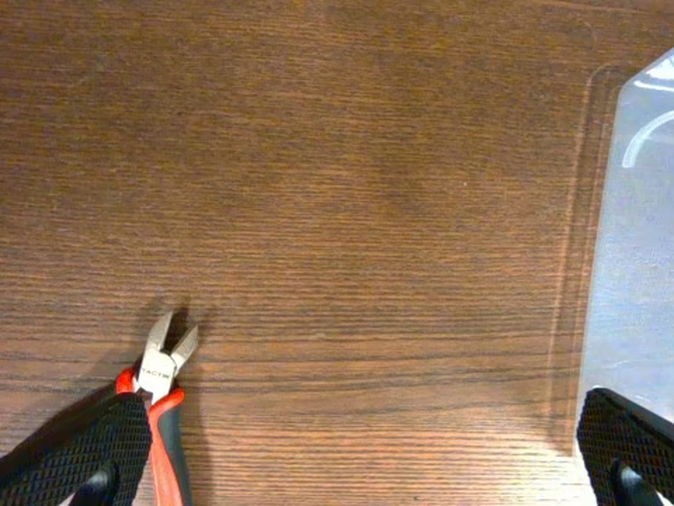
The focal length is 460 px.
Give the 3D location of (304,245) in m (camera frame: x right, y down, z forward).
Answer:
(-0.013, -0.003, 0.182)

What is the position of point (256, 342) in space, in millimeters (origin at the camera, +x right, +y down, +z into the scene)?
(-31, 35, 181)

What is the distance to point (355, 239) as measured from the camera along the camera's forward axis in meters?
0.182

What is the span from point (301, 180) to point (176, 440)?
11.0 cm

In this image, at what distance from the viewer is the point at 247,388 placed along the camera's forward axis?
0.181 meters

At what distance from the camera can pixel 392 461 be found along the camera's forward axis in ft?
0.590

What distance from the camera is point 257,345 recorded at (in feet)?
0.594

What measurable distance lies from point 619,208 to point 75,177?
219mm

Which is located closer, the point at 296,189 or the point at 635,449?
the point at 635,449

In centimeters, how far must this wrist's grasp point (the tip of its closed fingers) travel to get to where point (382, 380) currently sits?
8.8

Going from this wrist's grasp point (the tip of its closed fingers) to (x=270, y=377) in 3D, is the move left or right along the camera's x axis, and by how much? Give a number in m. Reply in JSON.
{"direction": "left", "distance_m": 0.032}

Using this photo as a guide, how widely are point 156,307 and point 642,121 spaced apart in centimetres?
21.2

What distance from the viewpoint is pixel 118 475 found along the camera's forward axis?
8.7 cm

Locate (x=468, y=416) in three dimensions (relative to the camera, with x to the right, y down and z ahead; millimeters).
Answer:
(53, 66, 180)

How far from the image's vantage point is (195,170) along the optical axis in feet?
0.599

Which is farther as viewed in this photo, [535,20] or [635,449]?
[535,20]

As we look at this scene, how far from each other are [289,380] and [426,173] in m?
0.098

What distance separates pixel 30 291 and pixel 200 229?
0.225ft

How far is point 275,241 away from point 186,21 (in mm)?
94

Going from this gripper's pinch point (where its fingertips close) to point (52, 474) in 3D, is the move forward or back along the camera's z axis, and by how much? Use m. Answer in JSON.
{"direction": "back", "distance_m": 0.024}

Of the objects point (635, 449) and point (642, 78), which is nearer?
point (635, 449)

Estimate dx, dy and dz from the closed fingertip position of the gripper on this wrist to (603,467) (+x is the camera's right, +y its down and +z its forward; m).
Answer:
(0.046, 0.008, -0.011)

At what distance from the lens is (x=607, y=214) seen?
7.14 inches

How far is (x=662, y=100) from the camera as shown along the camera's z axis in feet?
0.597

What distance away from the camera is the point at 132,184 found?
0.183m
